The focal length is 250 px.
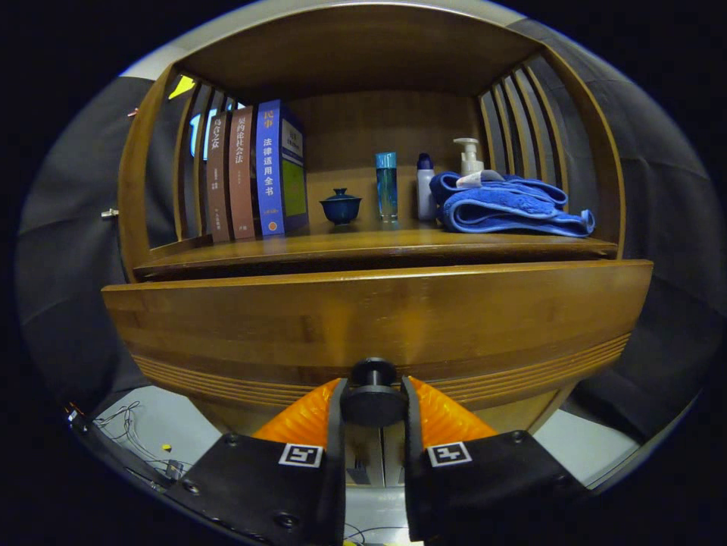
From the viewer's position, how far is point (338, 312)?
133 mm

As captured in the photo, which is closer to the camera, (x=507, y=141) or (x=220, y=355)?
(x=220, y=355)

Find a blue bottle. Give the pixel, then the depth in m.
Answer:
(386, 186), 0.398 m

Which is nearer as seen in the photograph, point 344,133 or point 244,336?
point 244,336

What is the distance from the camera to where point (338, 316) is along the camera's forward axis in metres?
0.134

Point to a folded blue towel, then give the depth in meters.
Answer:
(512,206), 0.208 meters

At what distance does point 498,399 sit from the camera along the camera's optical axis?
133 millimetres

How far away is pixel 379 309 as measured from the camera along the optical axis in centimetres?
13.2

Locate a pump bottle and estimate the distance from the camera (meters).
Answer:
[468, 155], 0.380 meters

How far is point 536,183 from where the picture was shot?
223 millimetres

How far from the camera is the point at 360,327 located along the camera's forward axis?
13.6cm

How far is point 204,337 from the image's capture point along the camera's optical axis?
0.473ft

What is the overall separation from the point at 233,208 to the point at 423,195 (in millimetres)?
311

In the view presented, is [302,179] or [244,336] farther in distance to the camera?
[302,179]

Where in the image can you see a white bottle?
[425, 186]

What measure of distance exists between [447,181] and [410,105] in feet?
1.136

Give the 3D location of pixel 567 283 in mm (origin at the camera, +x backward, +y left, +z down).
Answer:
(-126, -137, 7)

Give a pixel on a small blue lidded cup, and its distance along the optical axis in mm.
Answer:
[341,205], 388 mm

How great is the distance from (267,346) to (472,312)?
12.9 centimetres

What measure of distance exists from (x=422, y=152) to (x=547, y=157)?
0.269 metres

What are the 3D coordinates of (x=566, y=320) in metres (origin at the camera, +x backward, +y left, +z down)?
(-0.132, -0.147, 0.038)

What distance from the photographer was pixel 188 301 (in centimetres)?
13.8
